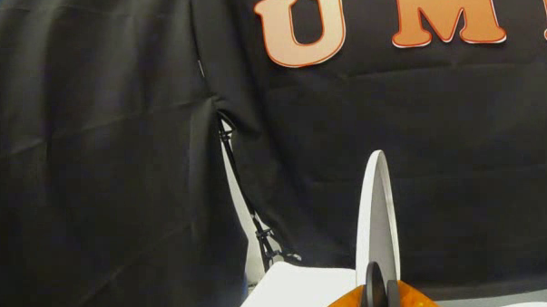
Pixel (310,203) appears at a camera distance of 1.27 m.
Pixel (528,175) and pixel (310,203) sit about 0.91 m from each other.
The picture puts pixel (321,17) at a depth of 0.98 m.
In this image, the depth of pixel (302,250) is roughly 1.40 m.
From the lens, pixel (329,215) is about 1.24 m away.
